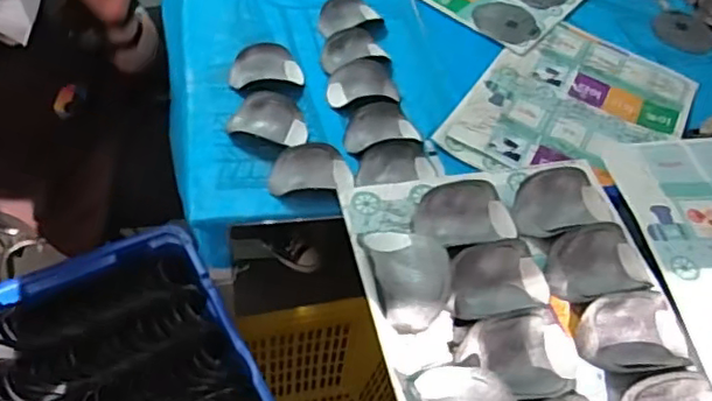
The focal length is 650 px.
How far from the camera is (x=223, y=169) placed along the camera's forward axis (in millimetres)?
1114

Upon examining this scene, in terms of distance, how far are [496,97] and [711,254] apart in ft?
1.744

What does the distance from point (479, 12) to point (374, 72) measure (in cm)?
35.2

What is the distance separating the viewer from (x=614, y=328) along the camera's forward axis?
0.804 metres

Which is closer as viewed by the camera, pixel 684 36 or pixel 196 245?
pixel 196 245

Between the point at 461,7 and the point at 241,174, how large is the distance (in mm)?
680

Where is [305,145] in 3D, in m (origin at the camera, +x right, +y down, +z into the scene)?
(-0.088, -0.096, 1.128)

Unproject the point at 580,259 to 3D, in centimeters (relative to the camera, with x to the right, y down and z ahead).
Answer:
(29.3, 7.7, 85.1)

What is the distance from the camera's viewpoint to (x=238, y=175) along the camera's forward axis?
3.643 ft

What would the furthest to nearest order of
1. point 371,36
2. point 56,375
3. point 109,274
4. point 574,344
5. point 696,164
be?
1. point 371,36
2. point 109,274
3. point 56,375
4. point 696,164
5. point 574,344

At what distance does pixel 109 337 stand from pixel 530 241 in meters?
0.750

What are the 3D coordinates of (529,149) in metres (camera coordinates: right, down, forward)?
(0.323, -0.095, 1.217)

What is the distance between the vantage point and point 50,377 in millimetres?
1098

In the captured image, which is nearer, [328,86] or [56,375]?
[56,375]

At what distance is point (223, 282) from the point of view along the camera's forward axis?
1214 millimetres

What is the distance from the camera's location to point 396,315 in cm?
77.6

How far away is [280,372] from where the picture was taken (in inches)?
64.70

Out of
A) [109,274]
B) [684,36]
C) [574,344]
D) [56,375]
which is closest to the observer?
[574,344]

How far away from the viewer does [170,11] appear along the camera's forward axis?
1.470 metres

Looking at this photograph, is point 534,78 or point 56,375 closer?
point 56,375

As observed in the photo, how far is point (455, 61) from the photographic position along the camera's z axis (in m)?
1.362

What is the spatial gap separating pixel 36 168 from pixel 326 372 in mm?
833

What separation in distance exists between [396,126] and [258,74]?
0.286m
